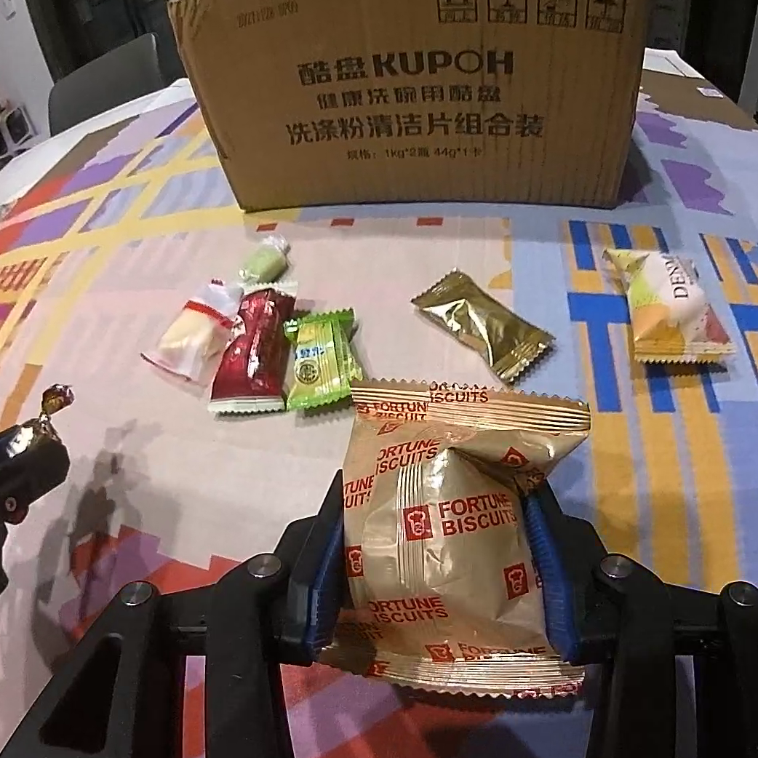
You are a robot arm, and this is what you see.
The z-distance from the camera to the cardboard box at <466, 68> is 174 millimeters.
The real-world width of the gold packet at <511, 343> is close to 22 millimeters.
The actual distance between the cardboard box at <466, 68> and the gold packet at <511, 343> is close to 128 millimeters.
